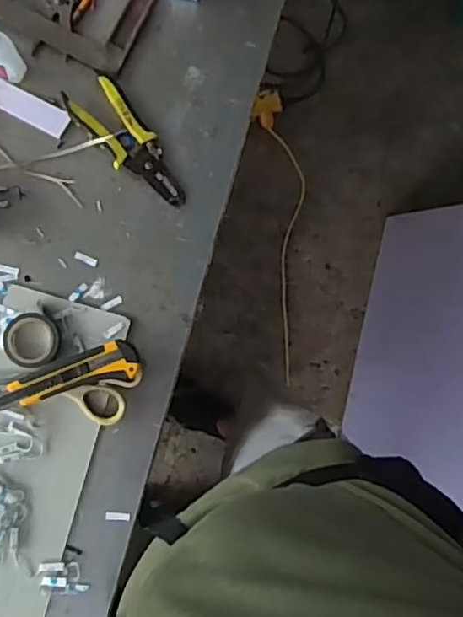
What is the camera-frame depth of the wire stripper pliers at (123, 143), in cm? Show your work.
Edge pixels: (62, 92), (184, 203)
Real span across the view ≈ 18.3 cm
Span in pixels = √((184 - 62)² + (203 - 92)²) = 165 px
Focal length ≈ 620 px
Depth = focal length × real span / span in pixels = 620 × 18.3 / 165 = 68.8 cm
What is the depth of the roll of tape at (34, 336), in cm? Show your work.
Edge pixels: (1, 340), (60, 340)
Real span across the view ≈ 6.3 cm
Span in pixels = 60 - 1 = 59 px
Depth = focal length × real span / span in pixels = 620 × 6.3 / 59 = 66.2 cm
